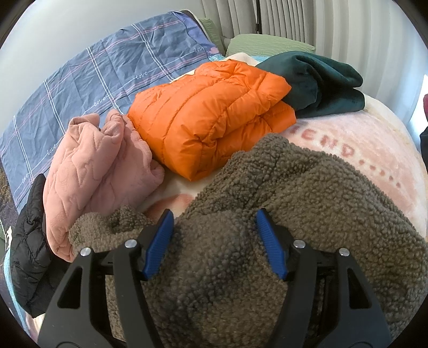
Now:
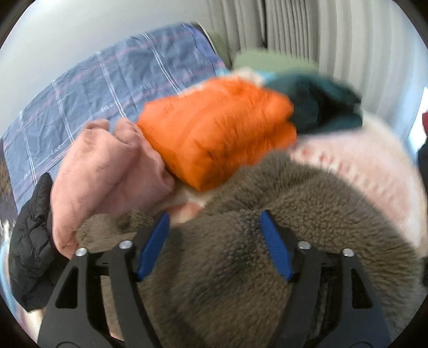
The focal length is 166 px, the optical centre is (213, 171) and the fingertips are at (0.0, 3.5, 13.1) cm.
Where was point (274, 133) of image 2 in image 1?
[270, 114]
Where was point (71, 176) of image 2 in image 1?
[60, 175]
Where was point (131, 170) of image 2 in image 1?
[119, 163]
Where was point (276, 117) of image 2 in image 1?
[272, 97]
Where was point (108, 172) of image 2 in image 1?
[93, 167]
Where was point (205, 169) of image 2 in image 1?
[196, 156]
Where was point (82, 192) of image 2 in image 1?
[70, 191]
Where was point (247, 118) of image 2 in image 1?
[239, 99]
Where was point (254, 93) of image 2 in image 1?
[247, 73]
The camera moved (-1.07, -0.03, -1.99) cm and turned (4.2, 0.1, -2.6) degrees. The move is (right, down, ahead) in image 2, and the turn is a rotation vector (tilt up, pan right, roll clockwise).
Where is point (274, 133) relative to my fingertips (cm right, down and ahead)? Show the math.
Match in image 1: (270, 114)
Lens distortion: small
With the camera's turn undone = (270, 114) rotated by (-4.2, -0.1, 2.6) degrees = (271, 130)
Disparity in x = 271 - 274 = -3 px, too small to triangulate
Depth by eye: about 26.2 cm
Right of the camera: about 10.3 cm
Down from the camera: about -6.4 cm
Offset = (right, down, depth) - fingertips = (10.3, -6.4, 26.2) - (0.0, 3.5, 13.1) = (10.3, -9.9, 13.1) cm
Between the fingers? no
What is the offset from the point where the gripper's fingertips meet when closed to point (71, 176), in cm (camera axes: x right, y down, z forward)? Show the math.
Match in image 1: (60, 175)
Lens distortion: too large to triangulate
Depth by eye: about 18.3 cm
Right of the camera: about -21.4 cm
Down from the camera: about 0.8 cm
Offset = (right, down, depth) - fingertips = (-21.4, 0.8, 18.3) - (0.0, 3.5, 13.1) = (-21.4, -2.7, 5.2) cm
Between the fingers? no
